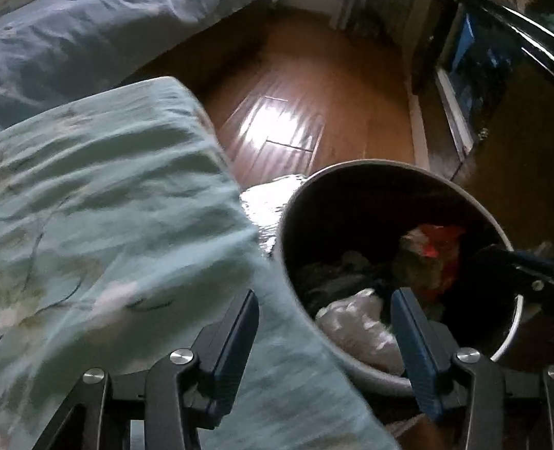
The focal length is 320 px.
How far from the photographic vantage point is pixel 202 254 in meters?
0.19

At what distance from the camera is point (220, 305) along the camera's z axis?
17.3 cm

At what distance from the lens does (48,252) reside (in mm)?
182

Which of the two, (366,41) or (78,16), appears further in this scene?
(366,41)

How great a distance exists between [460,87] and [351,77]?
2.529 feet

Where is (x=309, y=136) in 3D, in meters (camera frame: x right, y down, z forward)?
(0.105, -0.298, 1.055)

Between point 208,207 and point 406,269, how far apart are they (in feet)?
0.61

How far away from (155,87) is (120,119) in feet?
0.22

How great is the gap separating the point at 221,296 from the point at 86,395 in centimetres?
11.3

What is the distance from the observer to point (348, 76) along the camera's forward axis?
135.4cm

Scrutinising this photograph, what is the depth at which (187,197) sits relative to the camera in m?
0.22

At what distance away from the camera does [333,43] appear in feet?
5.25

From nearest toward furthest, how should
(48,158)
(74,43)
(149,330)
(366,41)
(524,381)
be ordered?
(524,381) < (149,330) < (48,158) < (74,43) < (366,41)

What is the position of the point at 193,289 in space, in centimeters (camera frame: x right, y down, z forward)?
(-4.7, 3.6, 17.4)

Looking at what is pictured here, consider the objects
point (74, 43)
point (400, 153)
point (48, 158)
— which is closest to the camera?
point (48, 158)

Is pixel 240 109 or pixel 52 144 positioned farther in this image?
pixel 240 109

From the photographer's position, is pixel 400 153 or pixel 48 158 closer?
pixel 48 158

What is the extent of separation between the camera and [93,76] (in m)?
0.55

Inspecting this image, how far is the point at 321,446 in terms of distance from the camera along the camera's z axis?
0.420ft

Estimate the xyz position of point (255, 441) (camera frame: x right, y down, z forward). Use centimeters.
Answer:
(-1.4, 10.2, 12.9)

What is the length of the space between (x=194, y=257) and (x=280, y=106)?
1.07 metres

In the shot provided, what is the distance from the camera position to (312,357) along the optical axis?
0.16 m

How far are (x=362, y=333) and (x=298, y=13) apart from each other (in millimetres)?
2259
